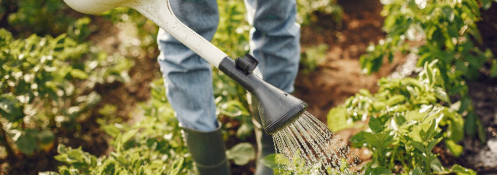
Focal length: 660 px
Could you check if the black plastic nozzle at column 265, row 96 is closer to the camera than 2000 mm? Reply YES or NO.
YES
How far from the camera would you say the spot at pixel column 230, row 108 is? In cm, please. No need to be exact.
I'd estimate 155 cm.
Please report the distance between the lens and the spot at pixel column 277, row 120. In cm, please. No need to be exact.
I'd say 121 cm.
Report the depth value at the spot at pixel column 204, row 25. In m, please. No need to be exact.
About 1.32 m from the camera.
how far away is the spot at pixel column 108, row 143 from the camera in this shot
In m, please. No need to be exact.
Maybe 1.78 m.
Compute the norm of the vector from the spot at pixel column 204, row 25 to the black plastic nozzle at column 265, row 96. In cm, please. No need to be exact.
Roughly 21 cm in a straight line.
